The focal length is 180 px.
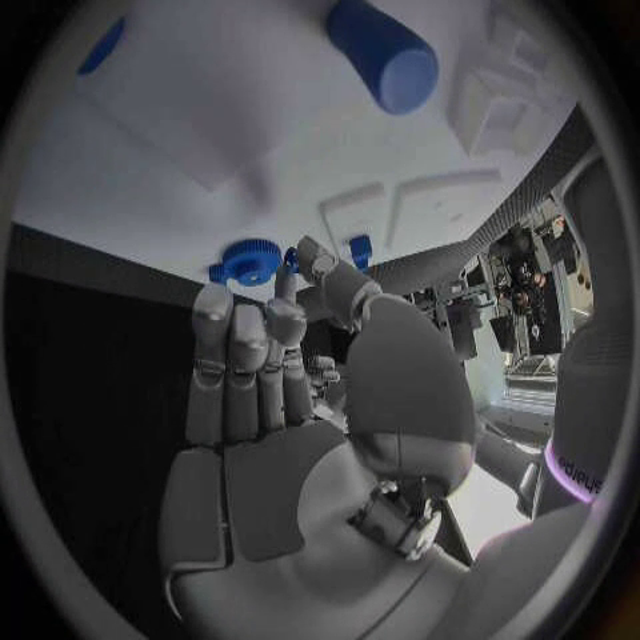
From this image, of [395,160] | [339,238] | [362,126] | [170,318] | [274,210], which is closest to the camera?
[362,126]

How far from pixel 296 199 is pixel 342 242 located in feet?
0.25

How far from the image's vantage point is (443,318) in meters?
1.07

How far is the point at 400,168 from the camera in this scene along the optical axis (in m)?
0.10

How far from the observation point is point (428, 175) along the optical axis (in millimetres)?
109

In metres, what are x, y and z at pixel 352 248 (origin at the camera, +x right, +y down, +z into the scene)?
(0.039, -0.059, 0.178)

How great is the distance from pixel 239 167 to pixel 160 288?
0.609 feet

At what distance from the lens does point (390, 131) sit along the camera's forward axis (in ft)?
0.25

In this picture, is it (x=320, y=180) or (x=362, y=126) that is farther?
(x=320, y=180)

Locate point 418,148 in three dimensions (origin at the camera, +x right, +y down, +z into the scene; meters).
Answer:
(0.068, -0.091, 0.086)

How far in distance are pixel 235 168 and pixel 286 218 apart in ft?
0.19

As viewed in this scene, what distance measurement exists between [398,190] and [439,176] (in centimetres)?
3.9

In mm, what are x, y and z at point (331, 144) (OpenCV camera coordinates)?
(9, -79, 83)

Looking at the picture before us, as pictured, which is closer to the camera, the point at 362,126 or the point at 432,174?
the point at 362,126

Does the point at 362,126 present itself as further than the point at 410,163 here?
No

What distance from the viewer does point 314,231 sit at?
6.44 inches

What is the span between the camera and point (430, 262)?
33.0cm

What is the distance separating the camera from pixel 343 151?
88 mm

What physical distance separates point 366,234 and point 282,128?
12.7cm

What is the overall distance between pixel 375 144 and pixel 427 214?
4.12 inches

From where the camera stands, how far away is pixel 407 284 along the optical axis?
0.50 m

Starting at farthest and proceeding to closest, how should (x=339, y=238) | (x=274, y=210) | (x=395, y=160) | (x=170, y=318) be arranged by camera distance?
(x=170, y=318), (x=339, y=238), (x=274, y=210), (x=395, y=160)

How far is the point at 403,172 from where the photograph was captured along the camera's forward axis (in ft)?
0.35
